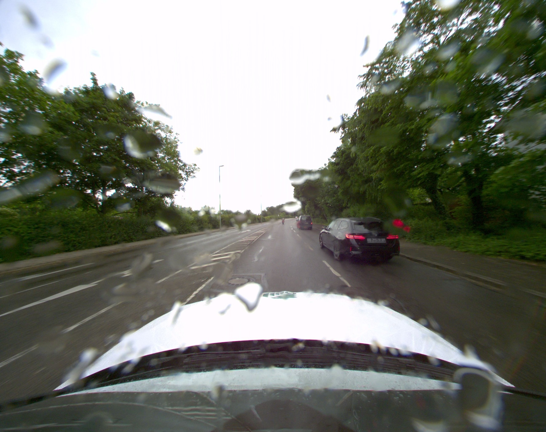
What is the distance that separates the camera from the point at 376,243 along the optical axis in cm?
596

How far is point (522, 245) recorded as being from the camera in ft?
19.2

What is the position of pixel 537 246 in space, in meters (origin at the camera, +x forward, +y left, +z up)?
(5.54, -7.06, -0.86)

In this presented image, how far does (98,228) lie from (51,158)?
4.45m

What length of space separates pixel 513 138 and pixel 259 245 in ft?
33.3

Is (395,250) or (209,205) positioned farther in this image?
(209,205)

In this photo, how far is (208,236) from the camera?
64.9 ft

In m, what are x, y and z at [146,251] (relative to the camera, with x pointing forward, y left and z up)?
(11.10, 7.06, -1.98)

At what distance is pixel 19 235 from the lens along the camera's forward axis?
9128 millimetres

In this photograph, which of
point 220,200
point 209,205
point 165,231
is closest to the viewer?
point 165,231

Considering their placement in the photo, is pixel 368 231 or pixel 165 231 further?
pixel 165 231

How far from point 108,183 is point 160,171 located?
148 inches

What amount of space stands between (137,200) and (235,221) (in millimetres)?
28308

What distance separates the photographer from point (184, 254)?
917 cm

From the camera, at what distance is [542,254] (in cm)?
564

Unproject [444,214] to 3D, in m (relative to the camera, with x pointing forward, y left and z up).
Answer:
(11.97, -9.84, 0.02)

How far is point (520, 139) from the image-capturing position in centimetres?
522

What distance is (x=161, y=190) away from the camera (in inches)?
684

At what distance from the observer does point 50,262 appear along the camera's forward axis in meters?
8.50

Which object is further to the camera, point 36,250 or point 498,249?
point 36,250

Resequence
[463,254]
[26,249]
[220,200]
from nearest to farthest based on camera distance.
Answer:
[463,254] < [26,249] < [220,200]

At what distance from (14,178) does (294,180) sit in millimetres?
32102

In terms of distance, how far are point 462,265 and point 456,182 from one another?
3447 mm
